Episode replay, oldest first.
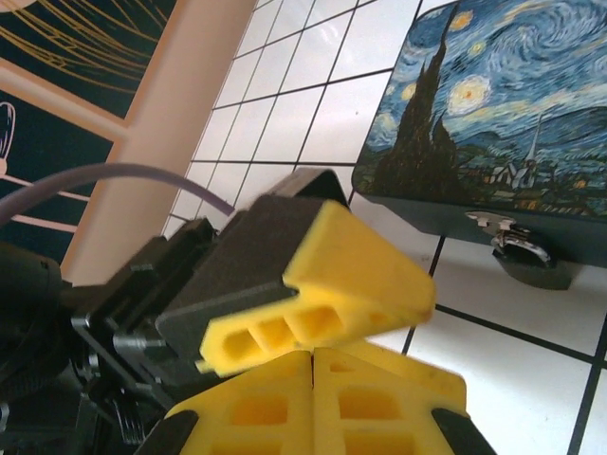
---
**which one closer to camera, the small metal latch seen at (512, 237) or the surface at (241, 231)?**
the surface at (241, 231)

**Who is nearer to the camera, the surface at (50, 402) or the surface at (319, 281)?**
the surface at (319, 281)

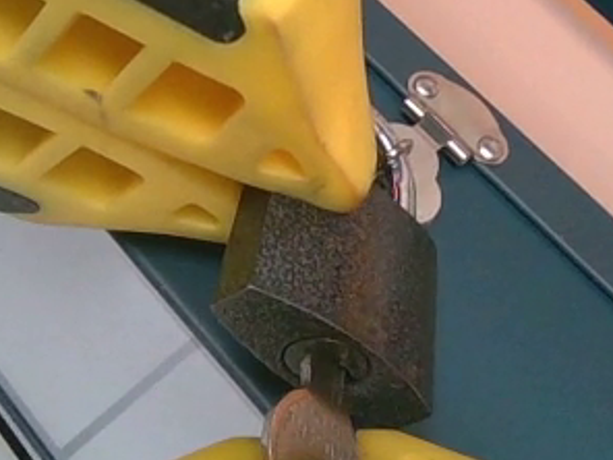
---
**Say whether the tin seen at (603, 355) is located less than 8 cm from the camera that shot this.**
no

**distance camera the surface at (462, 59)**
60.1 cm

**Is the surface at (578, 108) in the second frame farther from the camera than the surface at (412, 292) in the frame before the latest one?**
yes

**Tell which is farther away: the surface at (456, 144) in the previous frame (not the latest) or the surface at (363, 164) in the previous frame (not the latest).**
the surface at (363, 164) in the previous frame (not the latest)

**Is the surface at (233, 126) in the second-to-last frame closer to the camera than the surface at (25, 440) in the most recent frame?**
no

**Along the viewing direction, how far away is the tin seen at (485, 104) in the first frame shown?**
18.1 cm

